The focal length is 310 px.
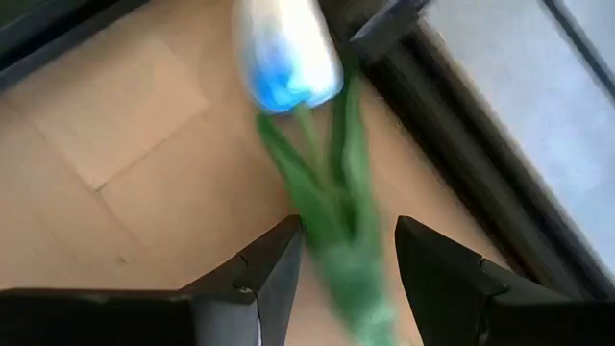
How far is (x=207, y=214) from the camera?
0.349 ft

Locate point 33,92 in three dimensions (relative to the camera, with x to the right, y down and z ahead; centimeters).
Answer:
(-8.8, -2.6, 9.7)

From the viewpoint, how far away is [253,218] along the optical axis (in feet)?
0.357

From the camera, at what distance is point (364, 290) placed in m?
0.107

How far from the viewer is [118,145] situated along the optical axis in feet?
0.333

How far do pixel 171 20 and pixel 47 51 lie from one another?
3.9cm

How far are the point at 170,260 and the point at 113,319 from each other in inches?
2.89

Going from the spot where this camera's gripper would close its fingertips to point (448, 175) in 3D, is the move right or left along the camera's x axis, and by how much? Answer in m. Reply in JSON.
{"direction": "right", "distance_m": 0.044}

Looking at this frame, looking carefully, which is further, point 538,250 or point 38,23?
point 538,250

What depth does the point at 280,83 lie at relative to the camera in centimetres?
9.7

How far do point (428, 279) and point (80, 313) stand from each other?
0.227ft

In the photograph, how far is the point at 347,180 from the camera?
106mm

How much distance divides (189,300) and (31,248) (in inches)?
3.76

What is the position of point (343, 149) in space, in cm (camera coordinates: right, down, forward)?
(1.1, -0.9, 10.7)

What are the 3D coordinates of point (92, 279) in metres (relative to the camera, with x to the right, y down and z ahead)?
(-0.070, 0.033, 0.099)

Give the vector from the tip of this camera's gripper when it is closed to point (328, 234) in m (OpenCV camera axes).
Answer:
(-0.004, 0.001, -0.005)

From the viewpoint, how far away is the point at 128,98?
10.2 centimetres

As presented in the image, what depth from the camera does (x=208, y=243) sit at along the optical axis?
0.348ft

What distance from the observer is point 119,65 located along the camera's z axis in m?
0.102

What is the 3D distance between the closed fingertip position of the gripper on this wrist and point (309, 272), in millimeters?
19

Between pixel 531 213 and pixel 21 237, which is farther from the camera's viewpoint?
pixel 531 213

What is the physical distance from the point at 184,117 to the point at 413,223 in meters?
0.083

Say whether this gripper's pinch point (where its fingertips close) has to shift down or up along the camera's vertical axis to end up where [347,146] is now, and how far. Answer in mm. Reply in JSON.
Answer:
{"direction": "up", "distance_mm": 29}

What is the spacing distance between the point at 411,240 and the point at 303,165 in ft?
0.138

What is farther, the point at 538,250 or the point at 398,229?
the point at 538,250
